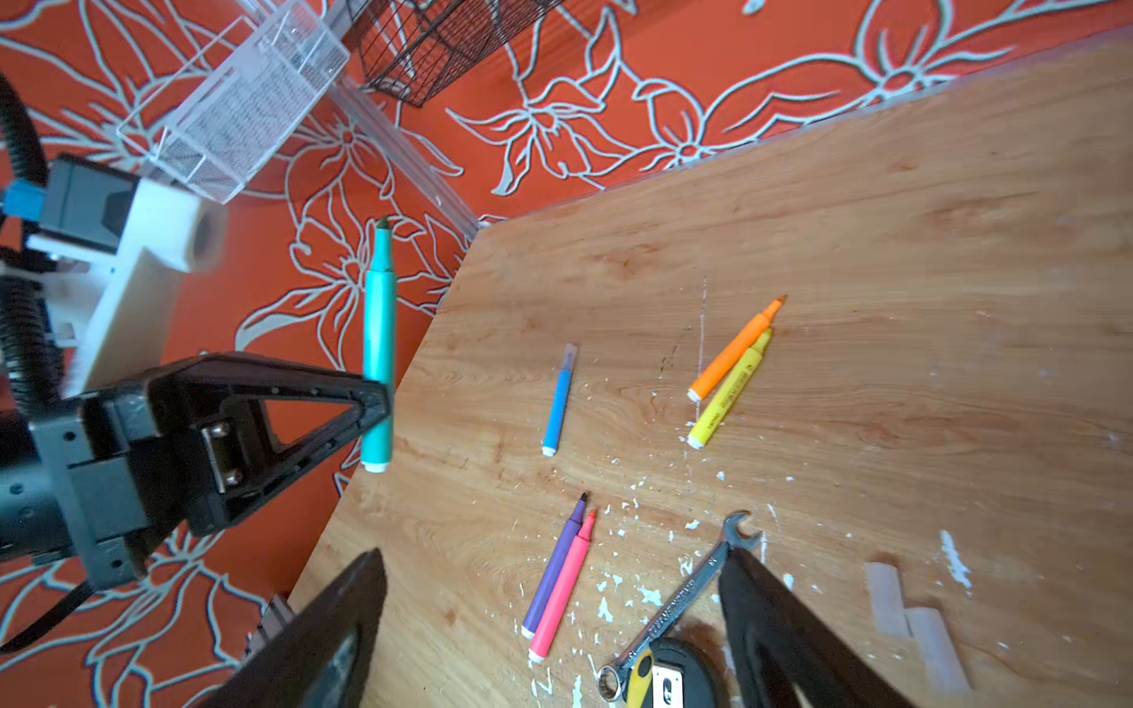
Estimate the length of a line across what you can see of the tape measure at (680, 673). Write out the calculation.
Physical span ≈ 5.5 cm
Edges: (631, 673), (715, 673)
Apparent span = 715 - 631 = 84 px
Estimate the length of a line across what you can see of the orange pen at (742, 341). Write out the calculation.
Physical span ≈ 12.3 cm
Edges: (691, 399), (781, 297)
Apparent span = √((781 - 691)² + (399 - 297)²) = 136 px
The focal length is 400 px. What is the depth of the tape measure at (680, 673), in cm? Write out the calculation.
Depth = focal length · physical span / apparent span = 400 · 5.5 / 84 = 26.2 cm
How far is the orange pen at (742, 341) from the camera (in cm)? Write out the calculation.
Depth = focal length · physical span / apparent span = 400 · 12.3 / 136 = 36.2 cm
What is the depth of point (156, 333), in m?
0.179
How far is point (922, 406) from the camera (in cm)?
27.7
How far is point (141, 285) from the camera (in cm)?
16.0
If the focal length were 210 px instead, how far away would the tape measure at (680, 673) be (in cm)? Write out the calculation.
Depth = focal length · physical span / apparent span = 210 · 5.5 / 84 = 13.8 cm
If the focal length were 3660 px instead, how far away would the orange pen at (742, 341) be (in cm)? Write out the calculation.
Depth = focal length · physical span / apparent span = 3660 · 12.3 / 136 = 331.0 cm
